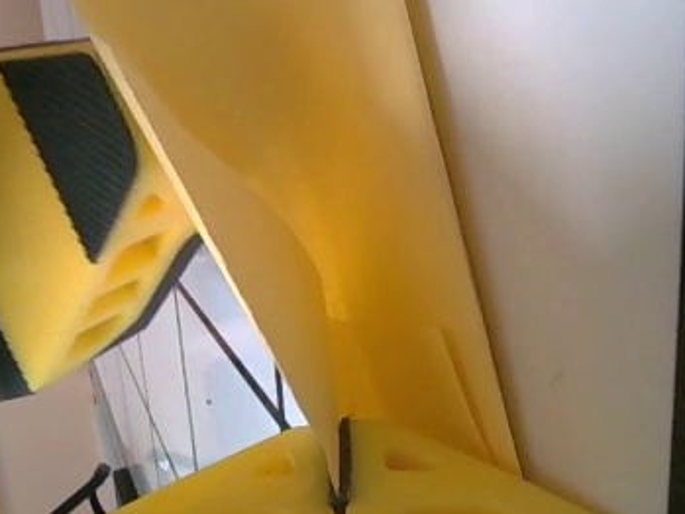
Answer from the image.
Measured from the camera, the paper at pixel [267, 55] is 9.5 cm away.
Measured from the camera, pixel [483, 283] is 8.4 cm away.
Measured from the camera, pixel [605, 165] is 6.3 cm away.
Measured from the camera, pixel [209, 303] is 21.0 cm away.
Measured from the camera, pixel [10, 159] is 10.1 cm away.
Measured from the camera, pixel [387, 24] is 8.5 cm away.
